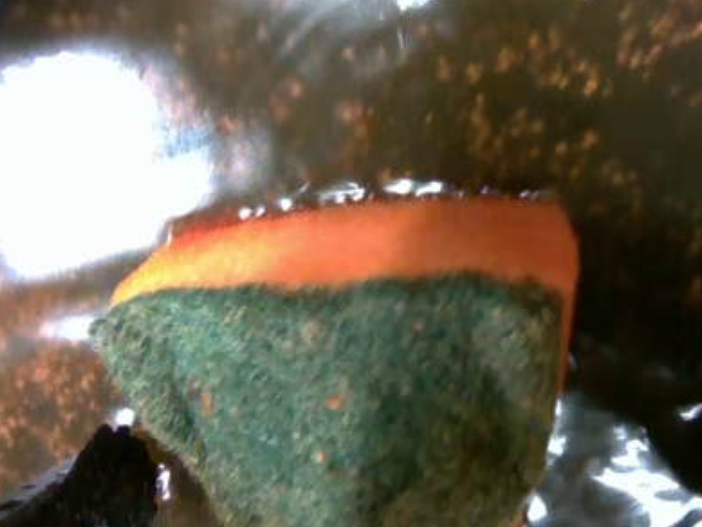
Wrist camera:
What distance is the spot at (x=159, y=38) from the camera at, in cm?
Roughly 8.5cm from the viewpoint.
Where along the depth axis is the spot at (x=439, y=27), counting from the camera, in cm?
It's about 7.7cm away.
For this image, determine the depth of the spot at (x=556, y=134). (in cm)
Close to 7.8cm.
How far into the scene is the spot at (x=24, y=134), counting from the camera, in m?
I'd estimate 0.094m.
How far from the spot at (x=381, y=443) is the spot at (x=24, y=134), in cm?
Somewhere around 7.0cm.
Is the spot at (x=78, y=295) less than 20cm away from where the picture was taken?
yes
